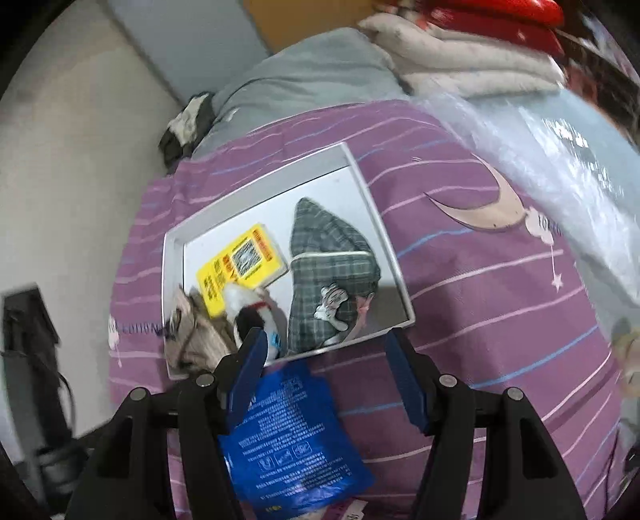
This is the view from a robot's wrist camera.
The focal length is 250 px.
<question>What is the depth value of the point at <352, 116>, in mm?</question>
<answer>339 millimetres</answer>
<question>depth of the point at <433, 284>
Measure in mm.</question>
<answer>184 millimetres</answer>
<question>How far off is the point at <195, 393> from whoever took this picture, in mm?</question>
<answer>66 millimetres</answer>
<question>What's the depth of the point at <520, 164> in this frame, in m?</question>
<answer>0.225 metres</answer>
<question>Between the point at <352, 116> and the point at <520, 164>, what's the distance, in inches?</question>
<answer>10.5 inches</answer>
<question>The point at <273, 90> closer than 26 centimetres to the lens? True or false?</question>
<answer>false</answer>
